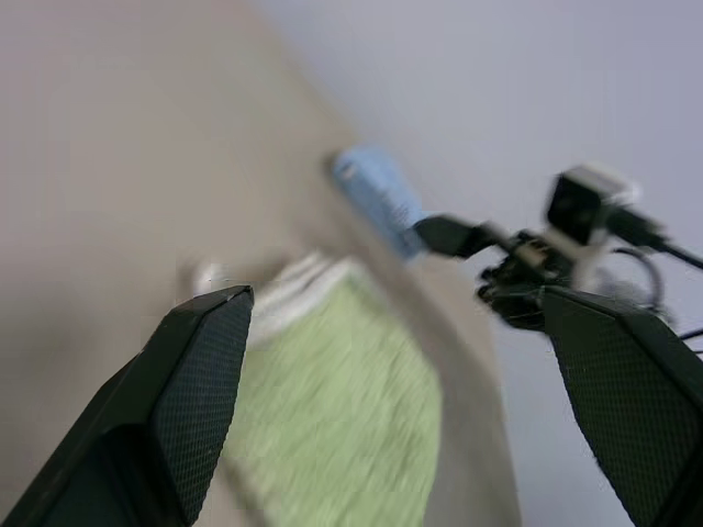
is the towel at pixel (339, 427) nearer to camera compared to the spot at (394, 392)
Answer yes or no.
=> Yes.
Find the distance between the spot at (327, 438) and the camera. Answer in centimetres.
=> 20.6 centimetres.
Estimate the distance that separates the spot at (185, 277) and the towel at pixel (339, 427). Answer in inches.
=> 4.2 inches.
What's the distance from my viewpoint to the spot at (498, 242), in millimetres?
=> 307 millimetres.
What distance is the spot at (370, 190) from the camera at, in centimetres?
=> 47.0 centimetres.
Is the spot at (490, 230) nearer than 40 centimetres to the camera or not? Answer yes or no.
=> Yes.
